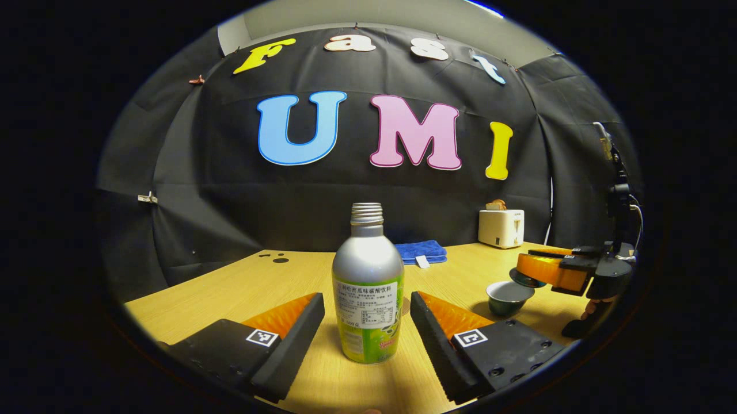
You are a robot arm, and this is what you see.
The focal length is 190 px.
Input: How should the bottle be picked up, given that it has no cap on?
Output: Grip its sides gently and keep it upright.
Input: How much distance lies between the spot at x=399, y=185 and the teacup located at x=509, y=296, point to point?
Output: Approx. 18.2 inches.
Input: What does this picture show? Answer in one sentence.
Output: A wide fisheye view shows a gripper's two jaws on either side of an open metal bottle on a wooden table, with colourful letters on a black backdrop behind it.
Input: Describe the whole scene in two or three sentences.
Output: A light wooden table stands in front of a black cloth backdrop with large coloured letters reading "Fast UMI". On the table are a silver and green bottle, a folded blue cloth, a cream-coloured toaster and a small cup or bowl. Two black and orange gripper jaws reach in from the bottom, and another black and orange device is on the right.
